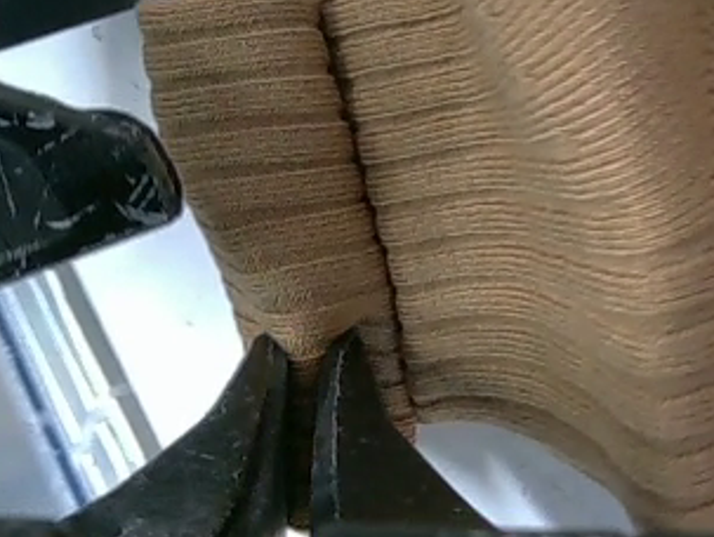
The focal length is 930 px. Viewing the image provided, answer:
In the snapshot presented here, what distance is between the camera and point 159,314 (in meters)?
0.24

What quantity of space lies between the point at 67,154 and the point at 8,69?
0.19 m

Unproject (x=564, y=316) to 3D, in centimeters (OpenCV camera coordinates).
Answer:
(2.5, 0.6, 11.1)

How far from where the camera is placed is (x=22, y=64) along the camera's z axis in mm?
261

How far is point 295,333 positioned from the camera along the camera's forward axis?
13.6 cm

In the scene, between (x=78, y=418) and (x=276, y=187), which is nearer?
(x=276, y=187)

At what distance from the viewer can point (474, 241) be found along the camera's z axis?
0.406 ft

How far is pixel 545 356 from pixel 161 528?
0.06 metres

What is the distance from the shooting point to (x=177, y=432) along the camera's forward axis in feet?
0.83

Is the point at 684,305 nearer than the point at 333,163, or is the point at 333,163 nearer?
the point at 684,305

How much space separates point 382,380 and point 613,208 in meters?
0.06

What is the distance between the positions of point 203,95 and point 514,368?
0.06m

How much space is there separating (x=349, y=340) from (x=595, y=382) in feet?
0.14

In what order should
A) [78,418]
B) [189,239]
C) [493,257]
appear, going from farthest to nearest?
[78,418] > [189,239] > [493,257]

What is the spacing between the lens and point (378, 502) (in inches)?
3.21

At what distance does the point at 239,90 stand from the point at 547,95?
58 millimetres

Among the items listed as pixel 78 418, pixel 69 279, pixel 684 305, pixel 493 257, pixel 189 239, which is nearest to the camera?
pixel 684 305

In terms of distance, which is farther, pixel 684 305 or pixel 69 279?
pixel 69 279

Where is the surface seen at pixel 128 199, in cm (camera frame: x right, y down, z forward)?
(-2.7, -0.8, 10.8)

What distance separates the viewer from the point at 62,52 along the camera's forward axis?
0.24 m

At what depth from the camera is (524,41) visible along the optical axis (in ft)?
0.28

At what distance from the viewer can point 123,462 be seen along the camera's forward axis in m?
0.29

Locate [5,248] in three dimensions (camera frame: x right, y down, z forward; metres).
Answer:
(-0.042, -0.002, 0.109)
